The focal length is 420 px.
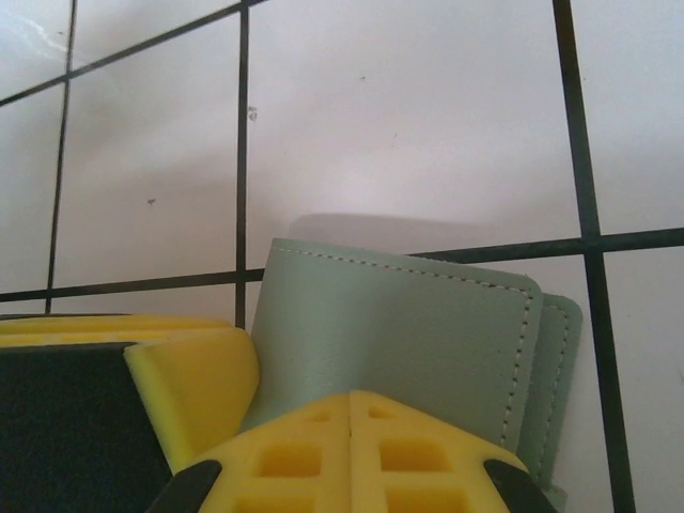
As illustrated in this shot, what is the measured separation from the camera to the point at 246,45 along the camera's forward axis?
0.150 m

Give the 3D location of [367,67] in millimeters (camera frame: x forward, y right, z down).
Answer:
(128, 8, -59)

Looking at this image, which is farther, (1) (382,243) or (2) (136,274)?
(2) (136,274)

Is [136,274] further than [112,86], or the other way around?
[112,86]

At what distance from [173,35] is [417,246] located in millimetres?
133

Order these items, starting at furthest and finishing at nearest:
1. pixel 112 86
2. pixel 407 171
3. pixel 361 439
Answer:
1. pixel 112 86
2. pixel 407 171
3. pixel 361 439

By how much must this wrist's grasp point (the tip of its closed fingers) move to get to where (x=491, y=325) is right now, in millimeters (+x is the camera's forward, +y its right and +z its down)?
(3, 32, -20)

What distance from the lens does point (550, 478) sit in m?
0.094

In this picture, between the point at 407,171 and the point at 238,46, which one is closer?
the point at 407,171

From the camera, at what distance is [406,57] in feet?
0.404

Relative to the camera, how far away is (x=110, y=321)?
0.384ft

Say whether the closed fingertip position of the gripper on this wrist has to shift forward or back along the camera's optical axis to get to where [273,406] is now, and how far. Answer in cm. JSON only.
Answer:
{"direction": "forward", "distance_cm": 2.5}

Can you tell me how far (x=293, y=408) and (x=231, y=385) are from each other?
25mm

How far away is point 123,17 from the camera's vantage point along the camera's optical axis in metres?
0.181

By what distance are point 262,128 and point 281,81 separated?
0.055 ft

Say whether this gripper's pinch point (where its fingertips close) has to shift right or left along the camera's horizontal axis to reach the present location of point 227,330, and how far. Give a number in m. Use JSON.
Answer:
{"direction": "left", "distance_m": 0.030}

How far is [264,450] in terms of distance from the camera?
0.069m

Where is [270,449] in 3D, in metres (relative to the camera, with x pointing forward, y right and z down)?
(0.070, -0.012, 0.031)

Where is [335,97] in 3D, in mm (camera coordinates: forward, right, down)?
(131, -2, -51)

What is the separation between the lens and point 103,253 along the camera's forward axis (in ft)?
0.545

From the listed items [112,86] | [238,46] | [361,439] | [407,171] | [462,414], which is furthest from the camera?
[112,86]

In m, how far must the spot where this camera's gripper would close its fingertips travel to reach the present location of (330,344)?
0.023

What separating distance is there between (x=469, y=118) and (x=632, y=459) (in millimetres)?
88

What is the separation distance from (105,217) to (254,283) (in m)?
0.079

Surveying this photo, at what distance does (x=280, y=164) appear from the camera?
0.447 ft

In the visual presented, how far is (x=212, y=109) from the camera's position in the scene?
0.152 m

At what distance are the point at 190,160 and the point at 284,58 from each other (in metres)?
0.049
